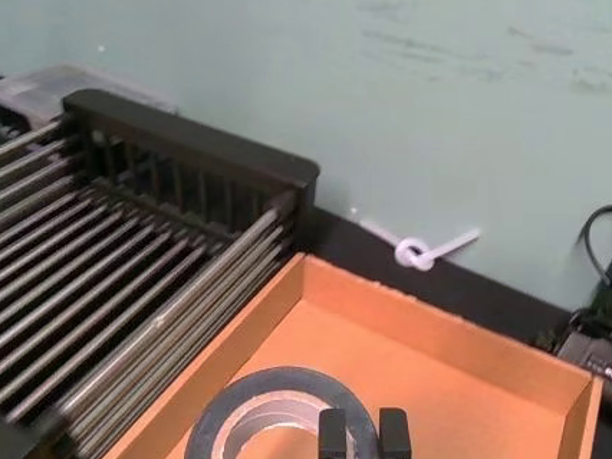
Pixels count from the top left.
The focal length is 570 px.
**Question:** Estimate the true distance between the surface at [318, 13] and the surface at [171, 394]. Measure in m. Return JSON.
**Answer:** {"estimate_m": 0.276}

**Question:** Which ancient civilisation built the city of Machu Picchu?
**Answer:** Machu Picchu was built by the Inca civilisation.

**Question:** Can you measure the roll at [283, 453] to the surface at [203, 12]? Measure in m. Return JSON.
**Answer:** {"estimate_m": 0.346}

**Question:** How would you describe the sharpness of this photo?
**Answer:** Somewhat soft and grainy

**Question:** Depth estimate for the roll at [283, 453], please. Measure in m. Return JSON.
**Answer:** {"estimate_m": 0.308}

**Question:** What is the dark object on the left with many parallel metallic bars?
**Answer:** It is a rack with a dark frame and rows of metal rods.

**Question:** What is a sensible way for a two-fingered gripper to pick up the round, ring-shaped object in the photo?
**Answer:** Pinch its rim, one finger inside

